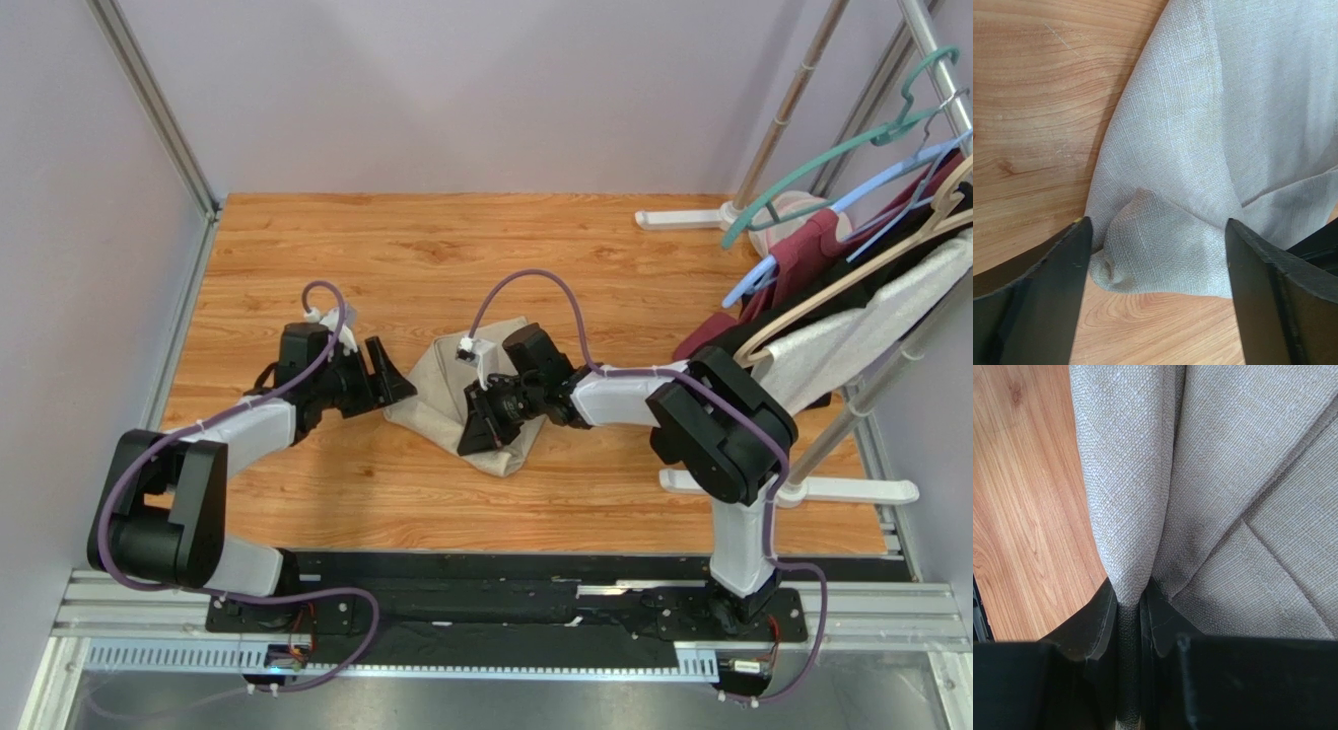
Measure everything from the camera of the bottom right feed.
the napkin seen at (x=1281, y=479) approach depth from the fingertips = 0.4 in
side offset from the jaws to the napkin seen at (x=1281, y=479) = Right by 2.2 in
